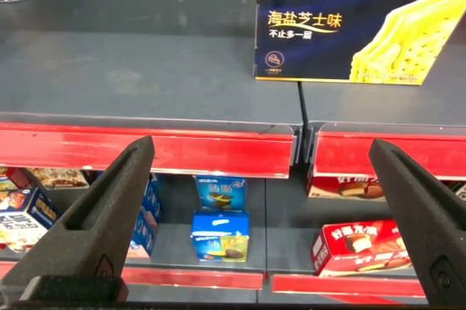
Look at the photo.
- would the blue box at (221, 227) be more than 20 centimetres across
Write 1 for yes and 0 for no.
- 0
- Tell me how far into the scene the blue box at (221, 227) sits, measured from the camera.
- about 18.6 inches
